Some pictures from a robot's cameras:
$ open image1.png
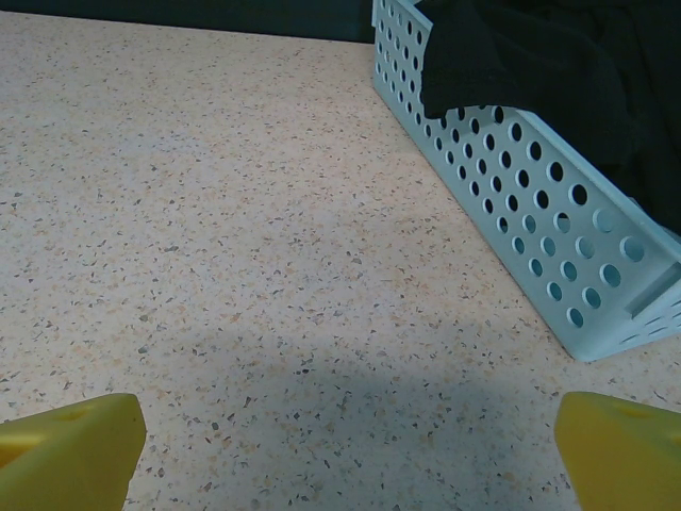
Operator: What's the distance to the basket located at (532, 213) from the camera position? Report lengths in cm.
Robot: Roughly 19.2 cm.
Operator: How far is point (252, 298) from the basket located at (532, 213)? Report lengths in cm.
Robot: Approximately 14.0 cm.
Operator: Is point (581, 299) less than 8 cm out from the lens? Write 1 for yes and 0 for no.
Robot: 0
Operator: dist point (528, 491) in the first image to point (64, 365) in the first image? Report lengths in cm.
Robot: Somewhere around 19.9 cm.
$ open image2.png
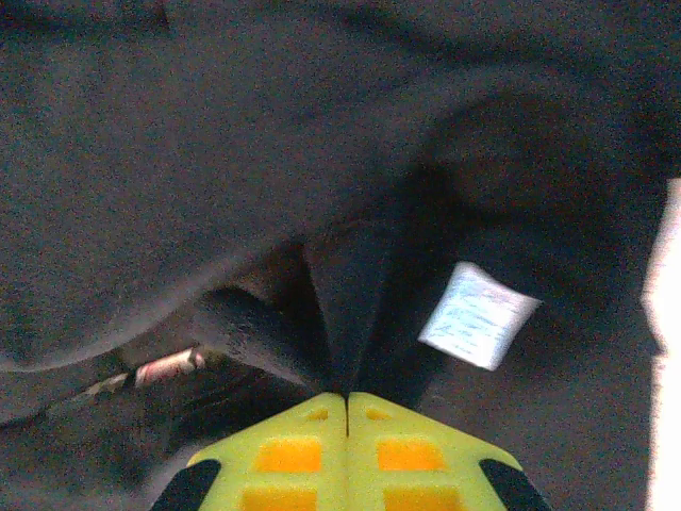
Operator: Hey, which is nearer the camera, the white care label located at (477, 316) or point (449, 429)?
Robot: Point (449, 429) is in front.
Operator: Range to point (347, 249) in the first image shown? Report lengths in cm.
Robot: 23.3 cm or so.
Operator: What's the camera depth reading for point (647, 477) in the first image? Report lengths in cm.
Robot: 6.7 cm from the camera.
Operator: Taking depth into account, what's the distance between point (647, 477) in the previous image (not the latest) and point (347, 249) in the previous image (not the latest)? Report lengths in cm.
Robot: I get 17.7 cm.
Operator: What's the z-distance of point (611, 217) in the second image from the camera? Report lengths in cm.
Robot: That's 14.7 cm.
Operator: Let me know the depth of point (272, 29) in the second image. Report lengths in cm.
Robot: It's roughly 15.3 cm from the lens.
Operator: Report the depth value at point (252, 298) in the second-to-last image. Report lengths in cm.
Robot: It's about 20.9 cm away.
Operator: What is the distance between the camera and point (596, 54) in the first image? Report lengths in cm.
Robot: The camera is 18.5 cm from point (596, 54) in the first image.
